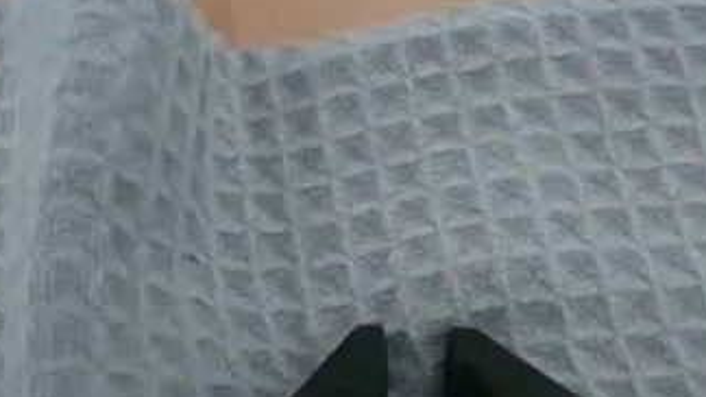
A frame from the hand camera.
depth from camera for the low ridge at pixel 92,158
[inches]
4.2 inches
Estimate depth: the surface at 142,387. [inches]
4.0 inches
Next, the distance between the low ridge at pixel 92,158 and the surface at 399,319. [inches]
2.0 inches
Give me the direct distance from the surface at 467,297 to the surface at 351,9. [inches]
2.1 inches
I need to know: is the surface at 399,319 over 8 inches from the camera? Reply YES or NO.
NO
